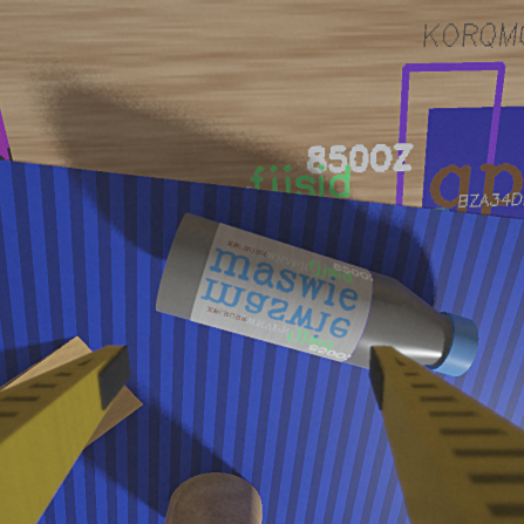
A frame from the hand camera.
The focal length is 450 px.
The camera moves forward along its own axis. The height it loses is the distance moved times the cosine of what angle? 18°
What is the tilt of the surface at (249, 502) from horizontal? 90°
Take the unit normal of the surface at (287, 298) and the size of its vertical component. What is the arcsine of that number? 72°
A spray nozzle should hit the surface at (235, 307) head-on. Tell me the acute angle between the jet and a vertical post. 8°
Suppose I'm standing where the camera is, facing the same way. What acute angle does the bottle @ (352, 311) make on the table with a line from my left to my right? 18°
